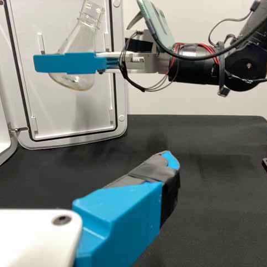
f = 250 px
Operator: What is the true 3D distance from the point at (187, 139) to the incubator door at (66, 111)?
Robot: 31.1 cm
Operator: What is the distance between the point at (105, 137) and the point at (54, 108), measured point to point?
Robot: 14.2 cm
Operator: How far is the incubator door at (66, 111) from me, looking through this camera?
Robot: 59.6 cm
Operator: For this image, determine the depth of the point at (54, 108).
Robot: 58.5 cm
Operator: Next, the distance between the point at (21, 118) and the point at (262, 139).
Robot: 57.6 cm
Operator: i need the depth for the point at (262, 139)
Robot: 62.1 cm
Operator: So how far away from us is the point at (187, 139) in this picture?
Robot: 63.6 cm
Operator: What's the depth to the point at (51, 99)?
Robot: 57.6 cm
